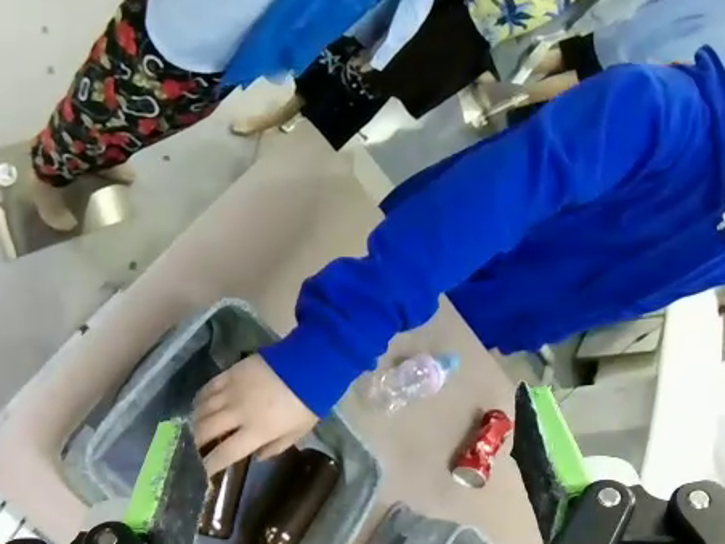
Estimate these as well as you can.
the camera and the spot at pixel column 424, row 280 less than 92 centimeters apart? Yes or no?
yes
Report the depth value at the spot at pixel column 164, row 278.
0.584 meters
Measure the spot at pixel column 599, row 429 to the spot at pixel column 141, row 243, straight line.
2.103 meters
